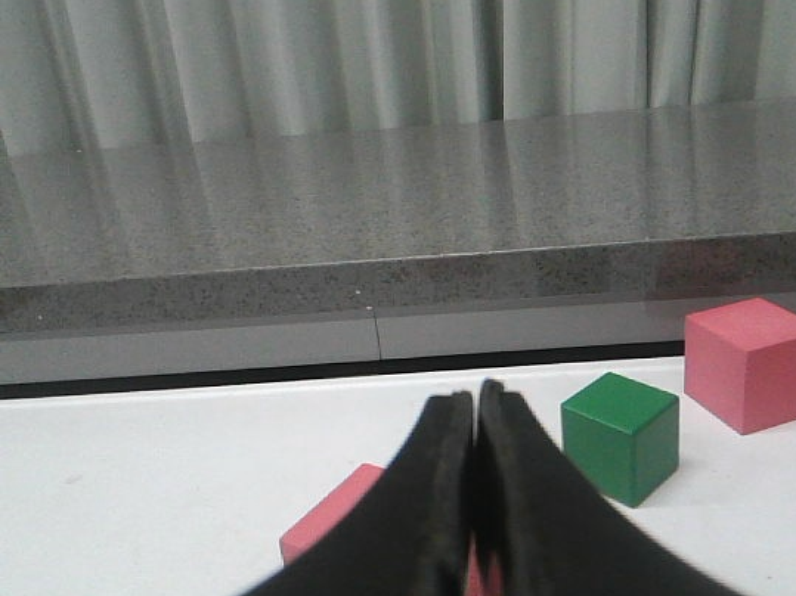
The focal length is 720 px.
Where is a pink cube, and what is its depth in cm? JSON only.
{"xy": [753, 353], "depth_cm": 43.9}
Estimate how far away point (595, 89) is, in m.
1.121
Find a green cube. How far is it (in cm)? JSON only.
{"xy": [618, 422], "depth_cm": 39.6}
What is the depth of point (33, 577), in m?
0.395
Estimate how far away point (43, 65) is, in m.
1.127
